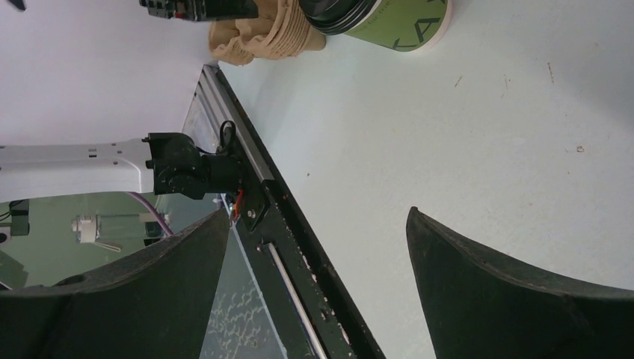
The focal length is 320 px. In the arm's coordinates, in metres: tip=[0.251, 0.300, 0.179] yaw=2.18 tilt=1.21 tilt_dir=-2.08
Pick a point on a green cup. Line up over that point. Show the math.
Green cup: at (404, 25)
Where the gripper would land: (475, 215)
Error right in the image ≈ -0.021 m
Error up in the image ≈ 0.148 m
Image right, in the arm's axes = (cos(yaw), sin(yaw)) = (cos(2.18), sin(2.18)) = (-0.572, 0.820)
Image up, in the arm's axes = (-sin(yaw), cos(yaw)) = (-0.820, -0.572)
Move = error right × image right + error up × image up = -0.021 × (-0.572, 0.820) + 0.148 × (-0.820, -0.572) = (-0.109, -0.102) m
Target = tip + move = (0.251, 0.300) + (-0.109, -0.102) = (0.142, 0.198) m
Distance to move = √((-0.109)² + (-0.102)²) = 0.149 m
Lined up before moving (within 0.02 m)? 0.149 ≥ 0.02, so no
